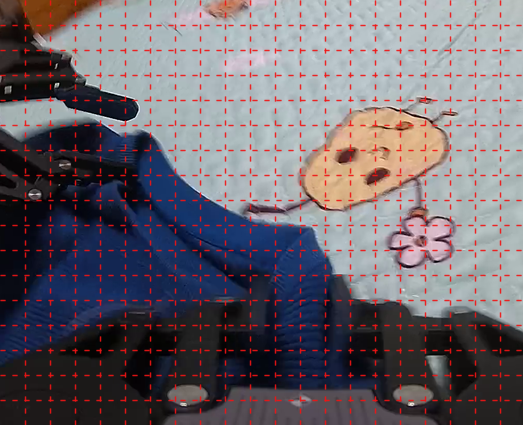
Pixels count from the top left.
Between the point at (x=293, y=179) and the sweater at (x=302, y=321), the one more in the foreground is the sweater at (x=302, y=321).
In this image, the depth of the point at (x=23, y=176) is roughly 0.167 m.
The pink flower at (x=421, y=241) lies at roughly 0.166 m from the camera.
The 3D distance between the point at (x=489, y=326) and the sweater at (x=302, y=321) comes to 0.056 m.
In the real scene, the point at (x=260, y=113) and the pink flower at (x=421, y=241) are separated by 0.156 m, point to point.
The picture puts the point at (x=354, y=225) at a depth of 0.183 m.
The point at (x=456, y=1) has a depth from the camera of 0.351 m.
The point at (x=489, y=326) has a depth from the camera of 0.075 m.
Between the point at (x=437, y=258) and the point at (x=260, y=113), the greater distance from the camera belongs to the point at (x=260, y=113).
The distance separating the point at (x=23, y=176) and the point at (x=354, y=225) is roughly 0.169 m.
